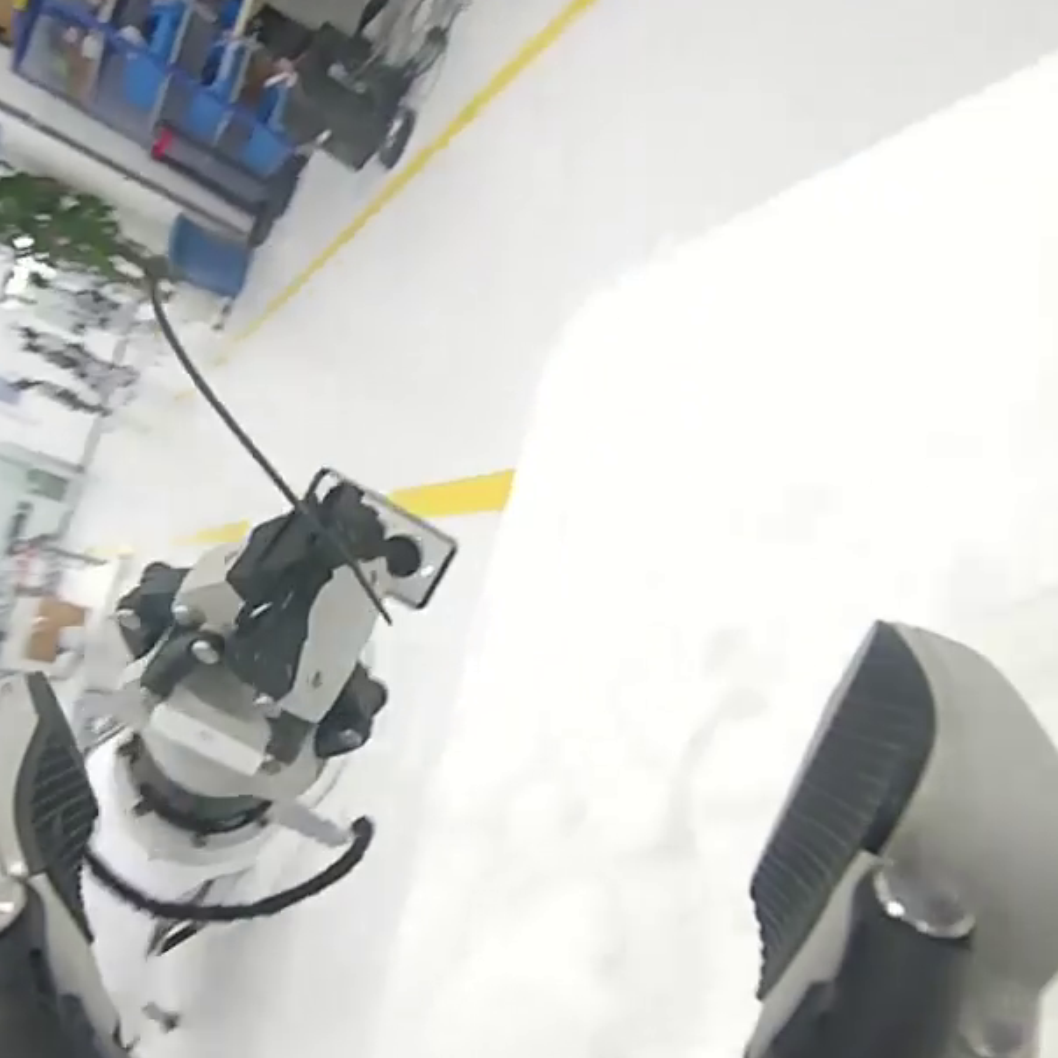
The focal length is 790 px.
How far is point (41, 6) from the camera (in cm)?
409.0
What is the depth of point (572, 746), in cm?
41.3
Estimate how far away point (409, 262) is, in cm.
289.7
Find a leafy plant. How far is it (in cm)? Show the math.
Position in the image: (44, 223)
Edges: (27, 261), (55, 177)
Size in pixels = sqrt((55 - 27)^2 + (261 - 177)^2) = 89 px
Actual size: about 56.5 cm
Depth = focal length * actual size / size in pixels = 790 * 56.5 / 89 = 501.5 cm
